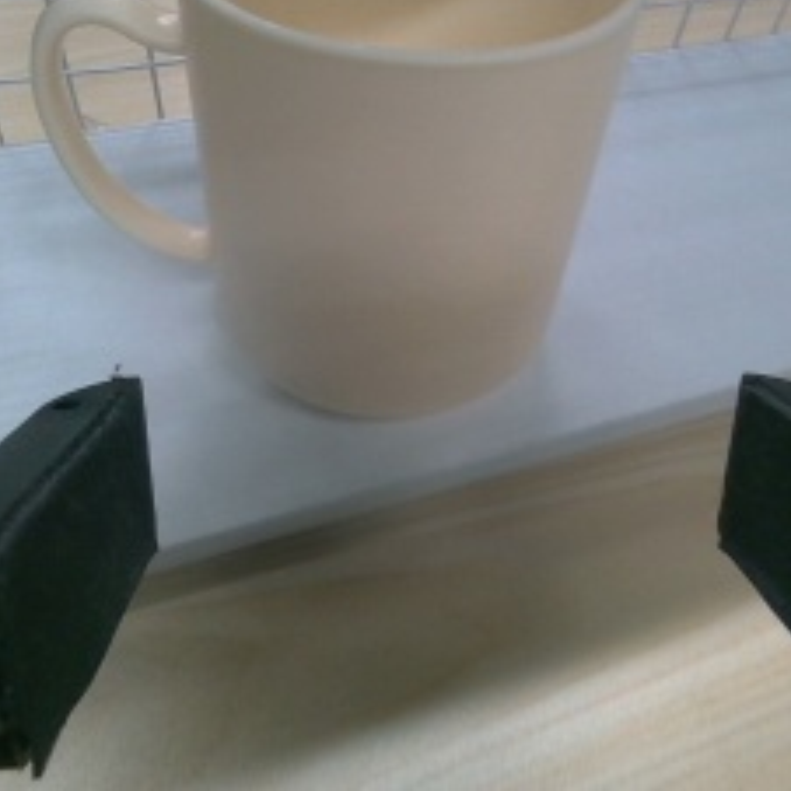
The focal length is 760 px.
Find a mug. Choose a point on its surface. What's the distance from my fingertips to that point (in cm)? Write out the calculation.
Where the fingertips would meet: pixel (429, 421), depth ≈ 11.4 cm
Mug: pixel (407, 71), depth ≈ 10.9 cm
Forward = object depth - fingertip depth = 10.9 - 11.4 = -0.5 cm
Right of the fingertips ≈ -0.3 cm
Down from the fingertips ≈ -5.0 cm
Distance = √(forward² + right² + down²) = √((-0.5)² + (-0.3)² + (-5.0)²) = 5.0 cm
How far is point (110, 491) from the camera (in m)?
0.085
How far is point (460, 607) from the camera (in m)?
0.167
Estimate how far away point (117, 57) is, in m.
0.299
